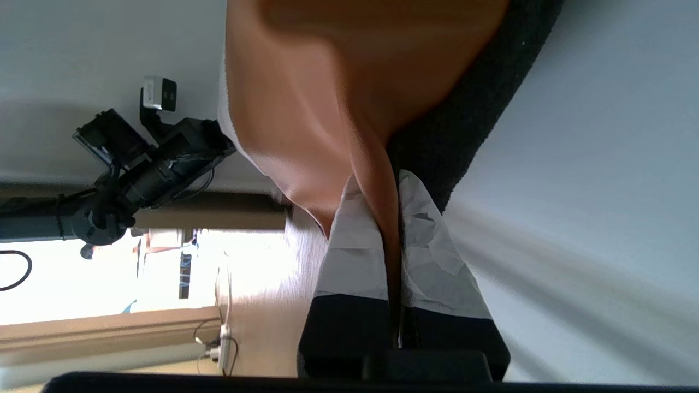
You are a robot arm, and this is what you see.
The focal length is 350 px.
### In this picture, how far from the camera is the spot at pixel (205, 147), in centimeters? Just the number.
45.5

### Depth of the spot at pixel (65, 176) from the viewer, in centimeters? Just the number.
53.7

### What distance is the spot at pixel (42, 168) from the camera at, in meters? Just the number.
0.518

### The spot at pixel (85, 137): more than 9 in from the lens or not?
yes

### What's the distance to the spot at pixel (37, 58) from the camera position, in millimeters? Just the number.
450

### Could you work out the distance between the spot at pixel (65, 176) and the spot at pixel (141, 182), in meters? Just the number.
0.174

